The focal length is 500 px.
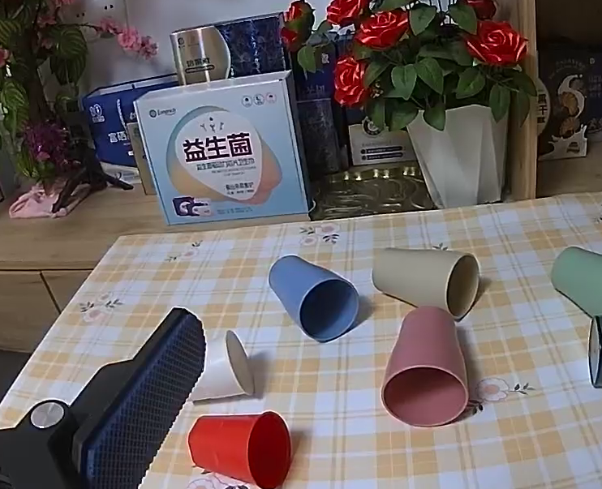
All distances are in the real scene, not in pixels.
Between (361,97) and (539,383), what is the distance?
0.425 metres

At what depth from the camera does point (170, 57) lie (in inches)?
41.05

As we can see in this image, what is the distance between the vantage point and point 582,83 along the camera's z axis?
77.7 cm

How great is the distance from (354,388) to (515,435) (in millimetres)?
157

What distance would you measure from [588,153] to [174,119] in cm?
78.9

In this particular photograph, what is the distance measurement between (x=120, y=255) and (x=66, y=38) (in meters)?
0.529

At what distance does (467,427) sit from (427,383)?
5.5cm

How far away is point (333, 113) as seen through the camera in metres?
0.912

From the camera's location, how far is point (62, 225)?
100.3cm

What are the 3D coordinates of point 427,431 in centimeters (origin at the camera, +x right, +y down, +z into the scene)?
(10.2, 16.4, 40.2)

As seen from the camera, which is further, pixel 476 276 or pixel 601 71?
pixel 601 71

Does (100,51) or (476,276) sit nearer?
(476,276)

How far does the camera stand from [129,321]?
61.7cm

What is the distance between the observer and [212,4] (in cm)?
96.9

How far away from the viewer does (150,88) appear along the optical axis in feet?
3.230

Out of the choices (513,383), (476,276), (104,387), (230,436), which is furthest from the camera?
(476,276)

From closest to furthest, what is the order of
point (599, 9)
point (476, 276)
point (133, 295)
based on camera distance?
point (476, 276), point (133, 295), point (599, 9)

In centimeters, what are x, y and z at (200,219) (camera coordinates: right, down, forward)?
(-18.2, -4.2, 89.4)

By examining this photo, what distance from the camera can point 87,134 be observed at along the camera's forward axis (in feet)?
3.491

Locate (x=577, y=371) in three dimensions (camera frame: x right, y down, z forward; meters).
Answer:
(0.252, 0.130, 0.410)

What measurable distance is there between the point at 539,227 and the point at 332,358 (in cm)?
35.4

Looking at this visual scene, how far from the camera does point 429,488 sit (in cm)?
35.2

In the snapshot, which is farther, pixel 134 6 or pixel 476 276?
pixel 134 6
